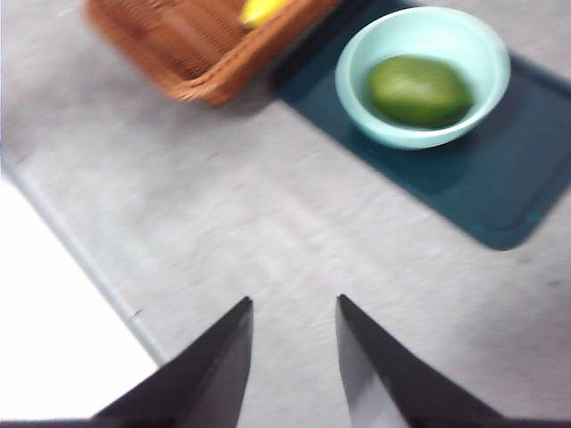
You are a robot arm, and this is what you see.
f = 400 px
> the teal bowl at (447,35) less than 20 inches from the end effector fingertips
yes
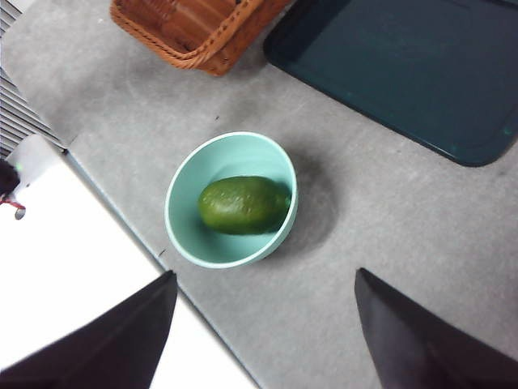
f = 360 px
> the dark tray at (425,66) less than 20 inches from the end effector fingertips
yes
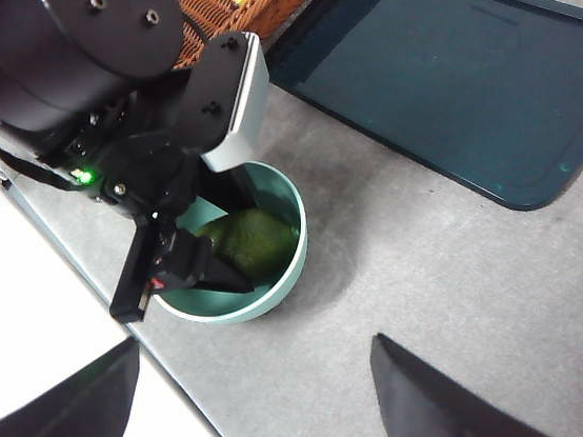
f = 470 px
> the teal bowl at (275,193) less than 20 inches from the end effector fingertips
yes
